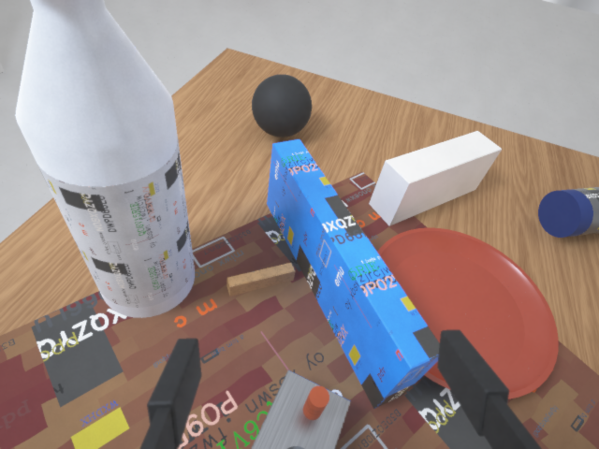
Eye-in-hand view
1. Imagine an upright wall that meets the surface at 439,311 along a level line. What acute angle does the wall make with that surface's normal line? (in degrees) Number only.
0
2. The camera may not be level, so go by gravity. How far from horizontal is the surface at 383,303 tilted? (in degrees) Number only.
0
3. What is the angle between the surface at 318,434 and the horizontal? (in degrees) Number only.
0
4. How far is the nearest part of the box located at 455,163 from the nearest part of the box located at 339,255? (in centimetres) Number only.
7.4
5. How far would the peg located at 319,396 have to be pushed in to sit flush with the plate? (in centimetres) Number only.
2.4
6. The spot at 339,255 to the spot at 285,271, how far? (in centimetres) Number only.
6.7
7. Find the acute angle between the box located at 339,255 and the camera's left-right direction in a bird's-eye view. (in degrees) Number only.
66
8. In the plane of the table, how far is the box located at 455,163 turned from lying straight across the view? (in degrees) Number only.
31
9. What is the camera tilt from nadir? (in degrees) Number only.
42
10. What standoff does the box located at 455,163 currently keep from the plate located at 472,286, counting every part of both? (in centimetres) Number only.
1.8
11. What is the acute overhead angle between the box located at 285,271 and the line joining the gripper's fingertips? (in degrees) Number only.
19
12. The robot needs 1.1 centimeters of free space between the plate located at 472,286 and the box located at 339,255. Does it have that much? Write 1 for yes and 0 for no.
0
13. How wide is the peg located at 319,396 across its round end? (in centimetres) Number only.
1.1
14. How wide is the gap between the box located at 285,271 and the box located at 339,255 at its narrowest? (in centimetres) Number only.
1.0
